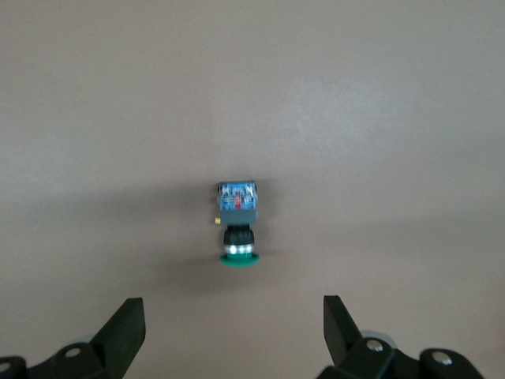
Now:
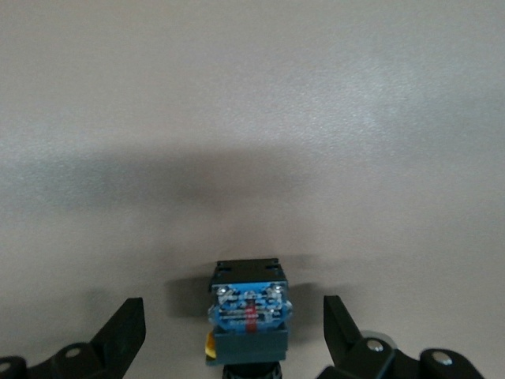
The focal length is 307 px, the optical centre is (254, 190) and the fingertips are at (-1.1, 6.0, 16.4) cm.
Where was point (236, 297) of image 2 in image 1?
[230, 191]
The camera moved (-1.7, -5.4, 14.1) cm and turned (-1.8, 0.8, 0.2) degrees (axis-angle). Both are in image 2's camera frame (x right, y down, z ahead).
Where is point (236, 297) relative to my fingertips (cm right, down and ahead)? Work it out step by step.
In image 1: (230, 191)
Lens distortion: small
With the camera's turn undone = (230, 191) rotated by (1.8, -0.8, -0.2) degrees = (226, 181)
Parallax in y = 181 - 297 = -116 px
Pixels from centre = 181 - 190 = -9 px
Depth = (focal length * move down - pixels from centre * move ahead) / parallax = (307 * (-5.4) - (-9) * 14.1) / (-116) = (-1657.8 - (-126.9)) / (-116) = -1530.9 / (-116) = 13.2 cm
Right of the camera = (x - centre x) * depth / focal length = (236 - 254) * 13.2 / 307 = -0.8 cm
Down from the camera = (y - centre y) * depth / focal length = (297 - 190) * 13.2 / 307 = 4.6 cm
From the fingertips = (right, down, depth) - fingertips = (-0.8, 4.6, 13.2) - (-1.1, 6.0, 16.4) = (0.3, -1.4, -3.2) cm
If I closed now, would that point be between the fingertips? maybe
